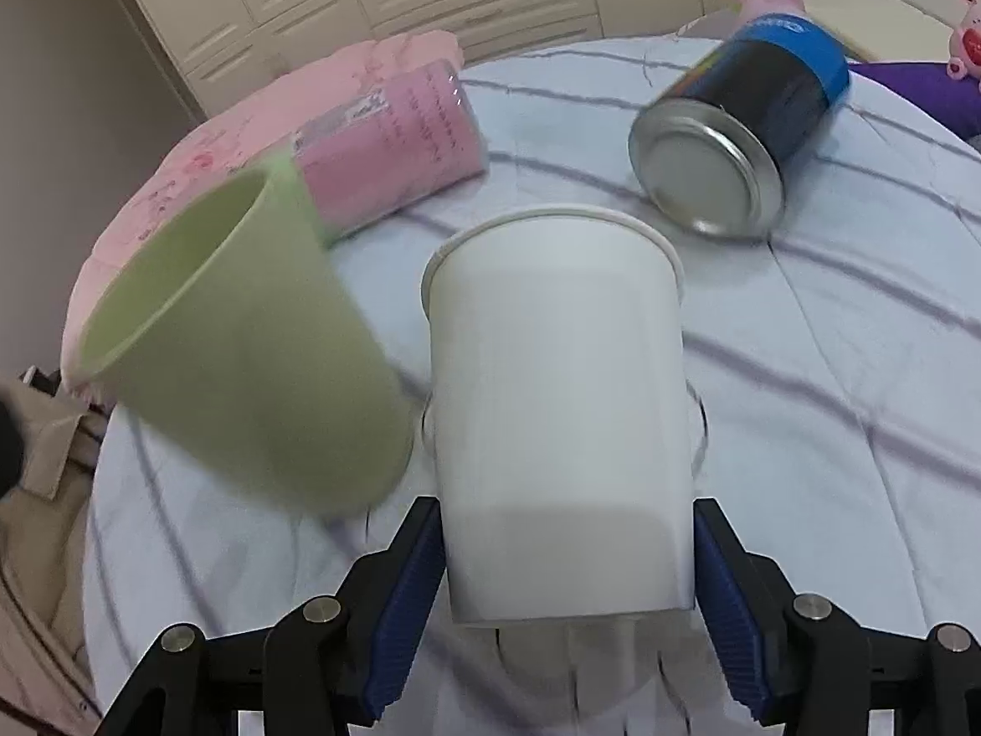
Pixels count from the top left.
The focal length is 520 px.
Prompt: Sliding the blue can @ (749, 134) toward the white cup @ (561, 410)? Push it right or left, as the camera sees it? Return JSON.
Response: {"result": "left"}

Prompt: A list sorted from nearest to farthest from the camera puts the blue can @ (749, 134) before the white cup @ (561, 410). Is that order wrong or correct? Return JSON.
Response: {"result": "wrong"}

Prompt: Using top-left origin pixel coordinates, which of the white cup @ (561, 410) or the blue can @ (749, 134) has the maximum vertical coordinate? Return JSON.
Response: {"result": "the white cup"}

Prompt: Suppose an object were set at the exact midpoint of the blue can @ (749, 134) and the white cup @ (561, 410). Would it show up right of the blue can @ (749, 134) in the image? Return JSON.
Response: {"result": "no"}

